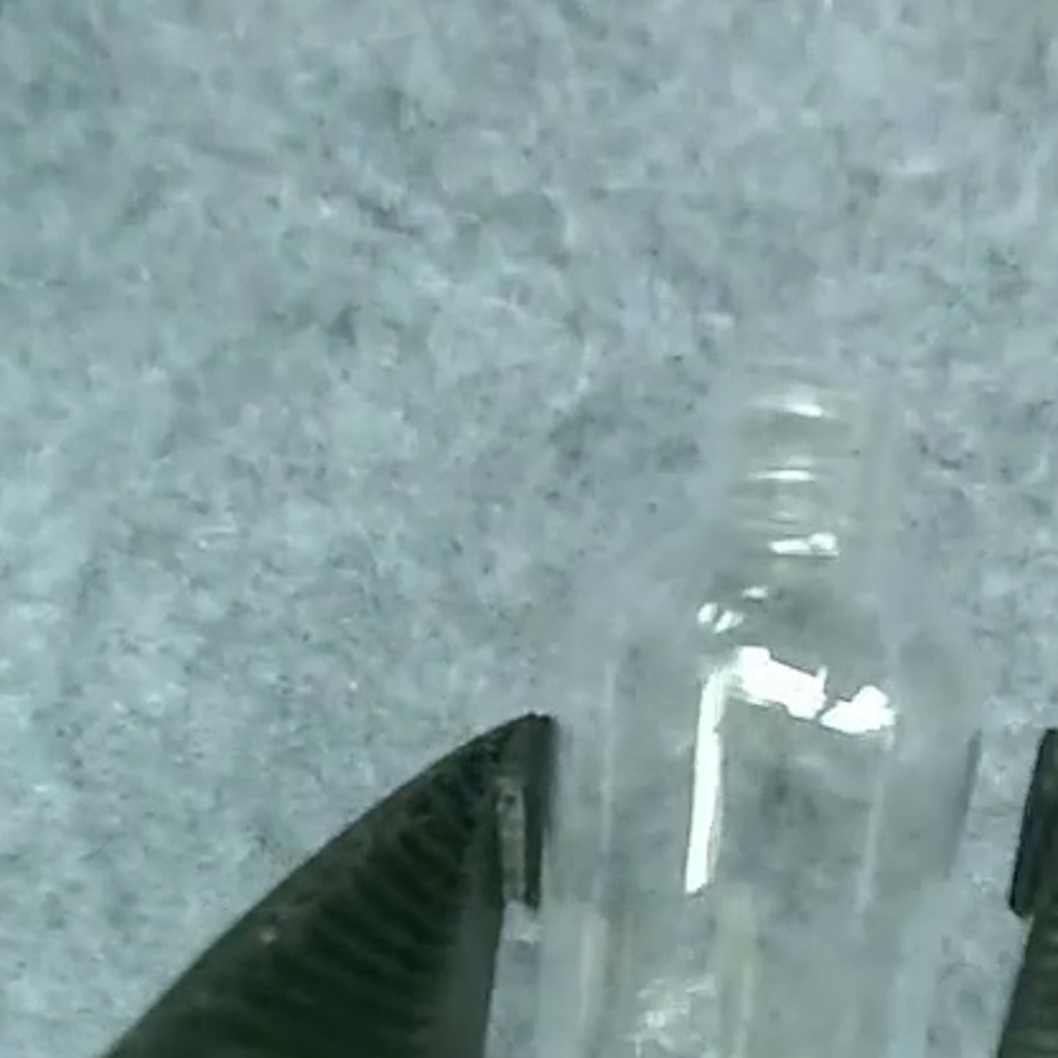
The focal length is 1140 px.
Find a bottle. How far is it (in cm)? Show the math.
Location: (774, 718)
Edges: (563, 745), (970, 791)
Size in the image = sqrt((970 - 563)^2 + (791 - 745)^2) = 410 px
Physical size ≈ 5.0 cm
Distance from the camera = focal length * physical size / size in the image = 1140 * 5.0 / 410 = 13.9 cm
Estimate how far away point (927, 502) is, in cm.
13.2
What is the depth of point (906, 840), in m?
0.140
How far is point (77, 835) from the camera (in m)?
0.144
